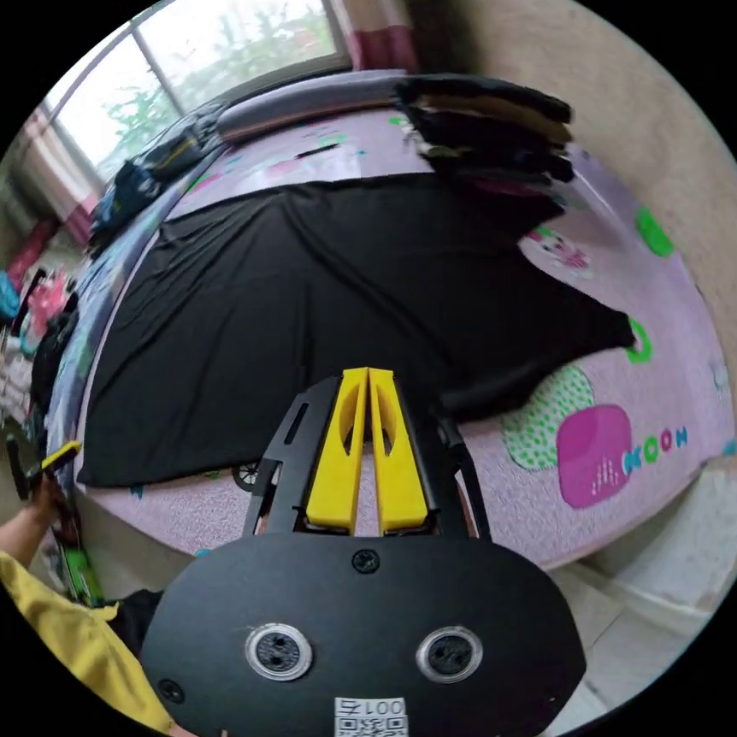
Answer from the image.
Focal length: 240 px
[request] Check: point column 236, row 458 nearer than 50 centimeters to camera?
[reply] yep
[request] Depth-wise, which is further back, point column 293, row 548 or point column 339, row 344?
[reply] point column 339, row 344
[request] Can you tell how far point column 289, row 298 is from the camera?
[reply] 29.6 centimeters
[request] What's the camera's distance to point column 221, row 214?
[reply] 42.7 centimeters
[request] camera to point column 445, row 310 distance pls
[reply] 25.8 centimeters
